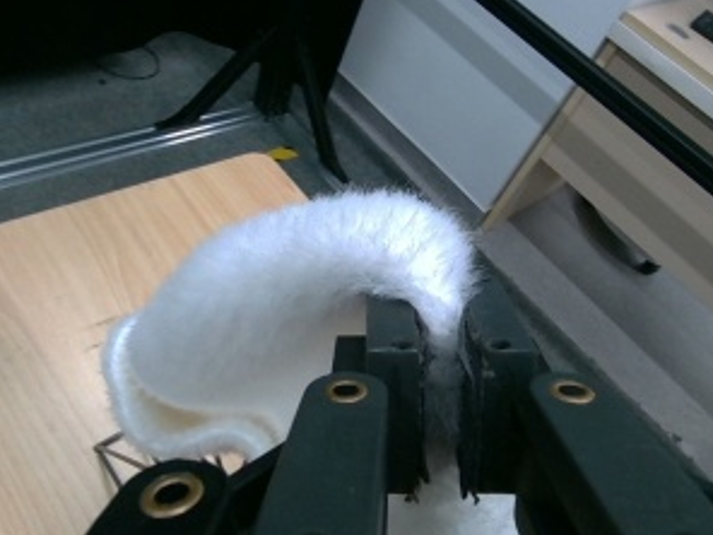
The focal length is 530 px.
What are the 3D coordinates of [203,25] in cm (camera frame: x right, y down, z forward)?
(-45.8, -73.0, 160.8)

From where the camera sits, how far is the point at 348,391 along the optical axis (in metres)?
0.073

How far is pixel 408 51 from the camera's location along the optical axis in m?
1.526

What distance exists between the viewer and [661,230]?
4.054 ft

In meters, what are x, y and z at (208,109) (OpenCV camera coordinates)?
(-0.444, -0.476, 1.610)

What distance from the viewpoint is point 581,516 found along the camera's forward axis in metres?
0.053

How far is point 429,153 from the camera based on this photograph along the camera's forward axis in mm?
1615

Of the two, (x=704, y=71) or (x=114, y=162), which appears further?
(x=114, y=162)

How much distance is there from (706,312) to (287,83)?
5.137 feet

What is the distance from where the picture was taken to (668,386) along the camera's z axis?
1450 millimetres

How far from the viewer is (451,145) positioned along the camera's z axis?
5.071 feet

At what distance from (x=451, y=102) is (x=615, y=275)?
78.7cm

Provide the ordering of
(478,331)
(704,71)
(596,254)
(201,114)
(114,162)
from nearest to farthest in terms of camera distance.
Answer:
1. (478,331)
2. (704,71)
3. (114,162)
4. (201,114)
5. (596,254)

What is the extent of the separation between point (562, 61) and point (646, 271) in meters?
1.063

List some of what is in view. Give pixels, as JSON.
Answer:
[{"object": "white hat", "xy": [270, 312]}]

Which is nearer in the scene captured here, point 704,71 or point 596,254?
point 704,71

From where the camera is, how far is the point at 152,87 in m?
1.602

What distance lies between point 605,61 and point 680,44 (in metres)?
0.148
